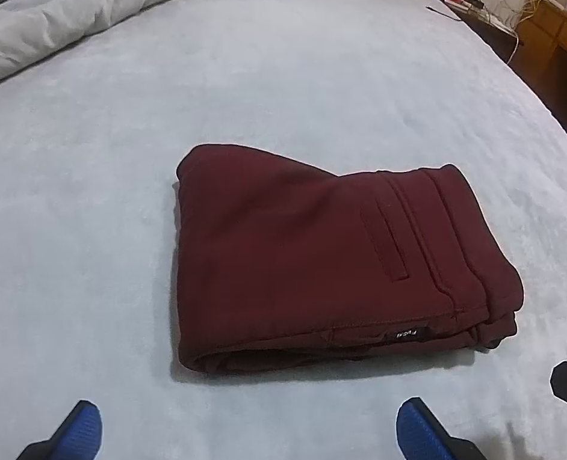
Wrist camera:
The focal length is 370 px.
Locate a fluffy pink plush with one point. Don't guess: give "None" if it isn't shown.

None

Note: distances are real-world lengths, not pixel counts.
How far is it from the spot at (187,208) over to the spot at (44,41)? Answer in a sentence.

The distance of the spot at (187,208) from the spot at (44,41) is about 19.4 in.

Give a pixel on a light blue bed sheet, and its distance along the optical axis in inches. Don't guess: give "None" if it isn't shown.

(8,260), 10.7 in

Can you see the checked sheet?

No.

Would you say the dark red pants located at (327,260) sits under 5 in away from the camera? Don't guess: give "None" if it isn't shown.

No.

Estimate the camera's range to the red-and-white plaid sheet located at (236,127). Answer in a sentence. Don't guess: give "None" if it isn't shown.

None

